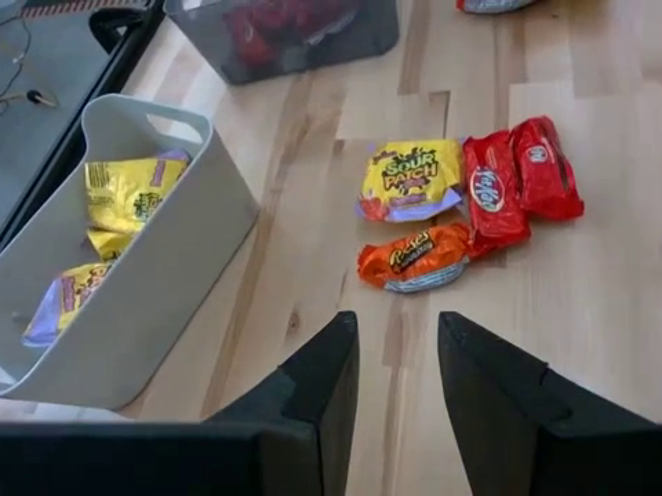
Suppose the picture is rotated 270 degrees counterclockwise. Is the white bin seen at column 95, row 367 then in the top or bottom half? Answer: top
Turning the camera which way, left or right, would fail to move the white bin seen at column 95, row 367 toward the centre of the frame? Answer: right
